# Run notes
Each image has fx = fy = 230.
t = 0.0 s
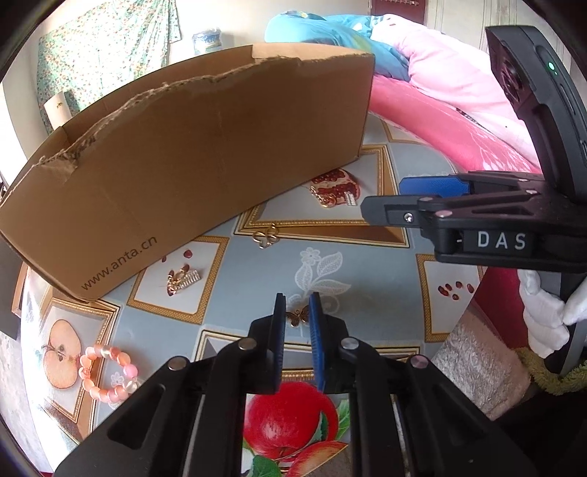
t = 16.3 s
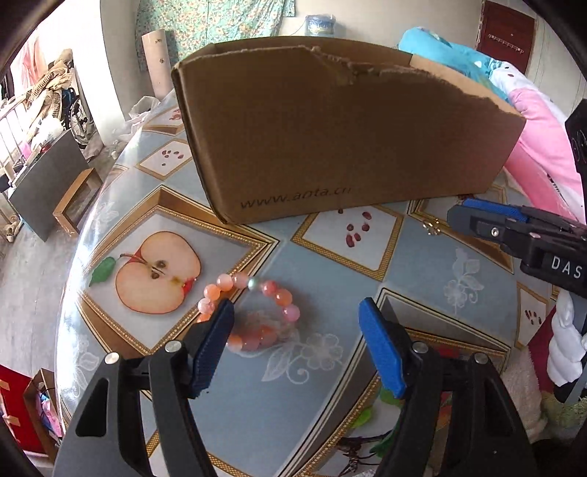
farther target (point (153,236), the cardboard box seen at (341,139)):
Point (153,236).
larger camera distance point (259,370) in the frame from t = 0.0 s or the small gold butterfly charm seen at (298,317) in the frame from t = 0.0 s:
The small gold butterfly charm seen at (298,317) in the frame from t = 0.0 s.
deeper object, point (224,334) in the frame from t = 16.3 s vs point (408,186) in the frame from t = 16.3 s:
Point (408,186) in the frame from t = 16.3 s.
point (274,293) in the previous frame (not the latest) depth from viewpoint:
5.4 in.
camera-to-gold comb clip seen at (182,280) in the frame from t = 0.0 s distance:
5.6 in.
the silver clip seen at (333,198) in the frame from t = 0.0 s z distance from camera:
7.3 in.
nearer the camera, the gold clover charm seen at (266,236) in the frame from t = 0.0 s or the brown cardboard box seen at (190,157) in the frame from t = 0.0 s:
The brown cardboard box.
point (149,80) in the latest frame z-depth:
47.9 in.
